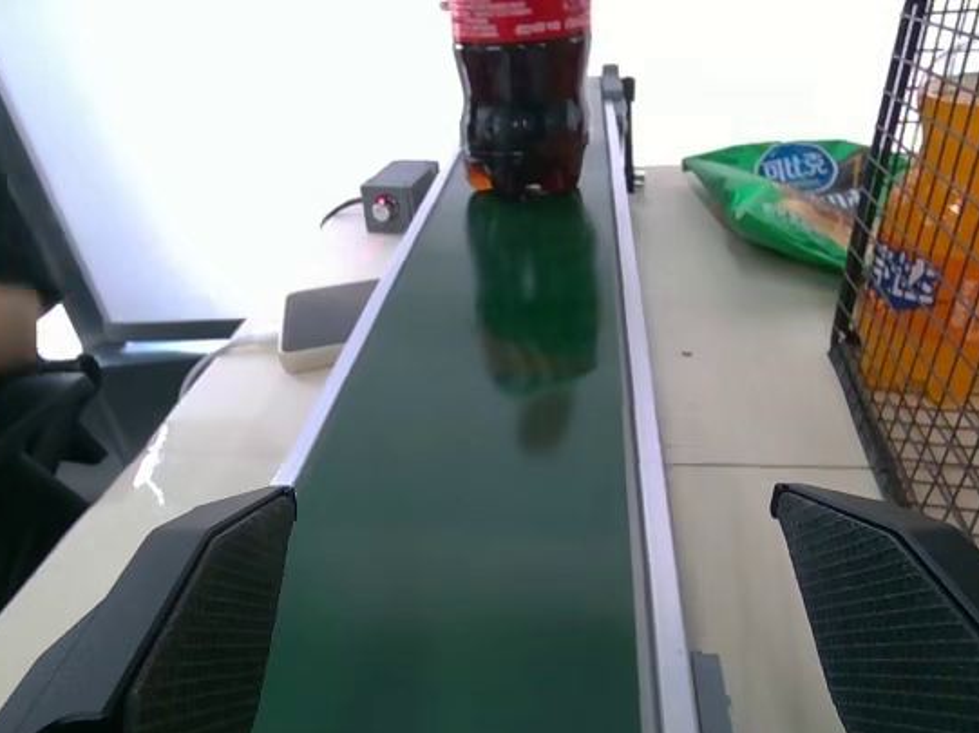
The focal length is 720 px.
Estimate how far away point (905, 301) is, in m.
0.277
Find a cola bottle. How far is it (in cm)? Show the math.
Position in the image: (518, 89)
Edges: (464, 96), (583, 96)
Span in the image = 583 − 464 = 119 px
Real span ≈ 5.7 cm
Distance from the camera = focal length × real span / span in the image = 720 × 5.7 / 119 = 34.5 cm
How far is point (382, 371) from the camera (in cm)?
22.9
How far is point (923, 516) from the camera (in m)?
0.080
